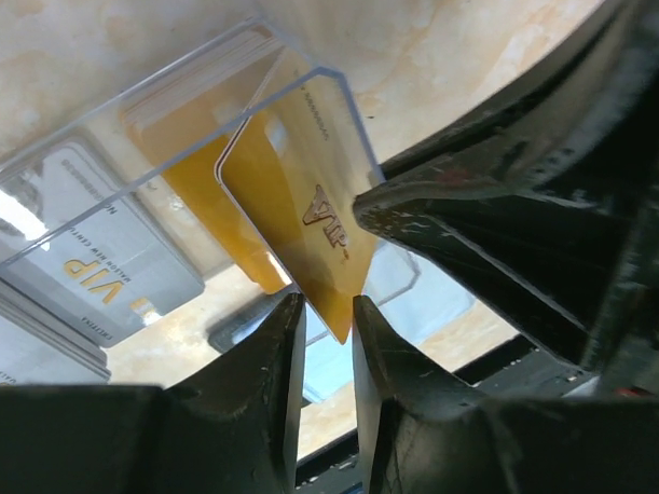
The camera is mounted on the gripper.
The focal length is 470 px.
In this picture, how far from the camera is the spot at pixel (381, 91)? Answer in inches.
Roughly 7.6in.
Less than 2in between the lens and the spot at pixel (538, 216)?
nope
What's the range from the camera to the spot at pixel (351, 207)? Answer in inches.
That's 5.9in.
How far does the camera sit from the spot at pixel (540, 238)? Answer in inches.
4.3in or so.
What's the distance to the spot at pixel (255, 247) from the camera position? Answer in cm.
Its depth is about 17.5cm.
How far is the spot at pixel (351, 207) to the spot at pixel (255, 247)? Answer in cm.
~4.5cm
